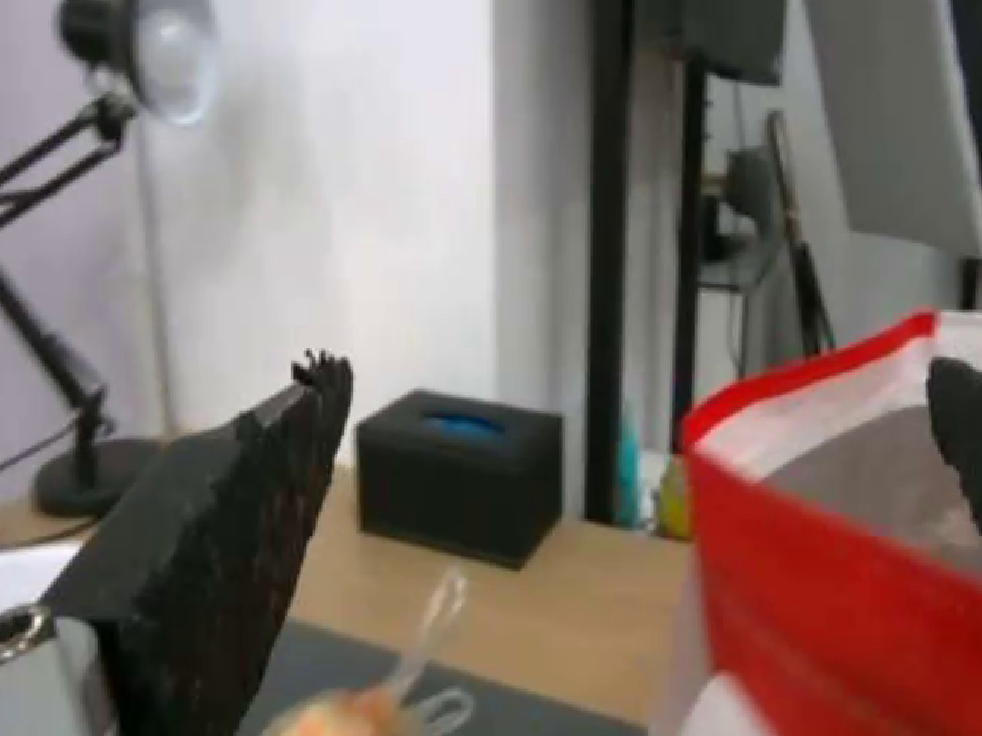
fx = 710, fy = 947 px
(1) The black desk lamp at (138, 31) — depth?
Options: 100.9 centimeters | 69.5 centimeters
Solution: 69.5 centimeters
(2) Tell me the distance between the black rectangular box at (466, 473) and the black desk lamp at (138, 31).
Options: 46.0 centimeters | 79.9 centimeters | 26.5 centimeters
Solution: 46.0 centimeters
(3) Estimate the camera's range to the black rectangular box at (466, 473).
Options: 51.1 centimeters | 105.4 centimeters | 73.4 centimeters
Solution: 73.4 centimeters
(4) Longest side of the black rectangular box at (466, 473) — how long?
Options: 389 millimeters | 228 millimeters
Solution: 228 millimeters
